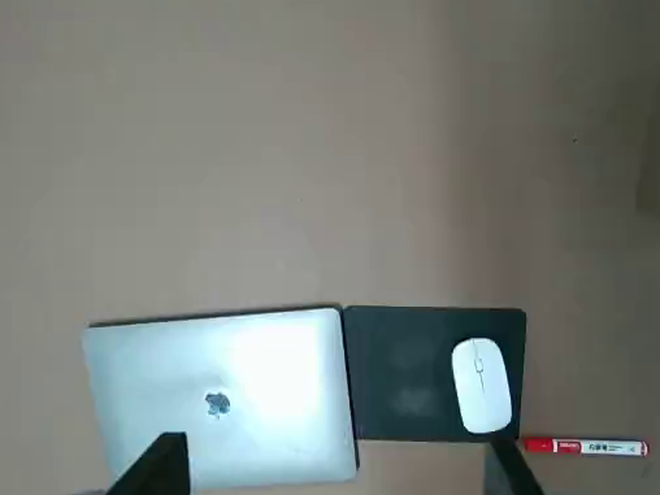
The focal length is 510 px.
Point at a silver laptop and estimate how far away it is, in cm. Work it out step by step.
Position in the image: (253, 386)
Endpoints: (98, 413), (346, 393)
Apparent size = √((346 − 98)² + (413 − 393)²) = 249 px
Actual size ≈ 30.3 cm
Distance from the camera = focal length × actual size ÷ apparent size = 510 × 30.3 ÷ 249 = 62.1 cm
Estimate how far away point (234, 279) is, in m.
0.577
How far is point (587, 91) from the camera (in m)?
0.530
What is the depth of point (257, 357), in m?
0.584
